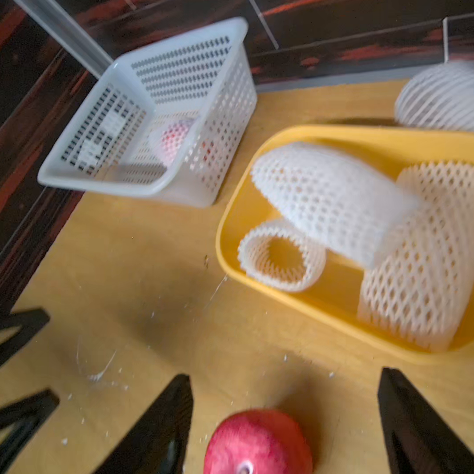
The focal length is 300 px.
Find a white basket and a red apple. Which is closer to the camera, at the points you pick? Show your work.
White basket: at (183, 78), depth ~ 53.1 cm
Red apple: at (258, 451), depth ~ 19.8 cm
Depths: 19.8 < 53.1
Closer to the camera: red apple
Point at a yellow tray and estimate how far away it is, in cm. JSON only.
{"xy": [391, 150], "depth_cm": 27.3}
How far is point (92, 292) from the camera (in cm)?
46.6
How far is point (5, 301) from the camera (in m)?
0.62
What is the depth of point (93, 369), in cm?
39.2
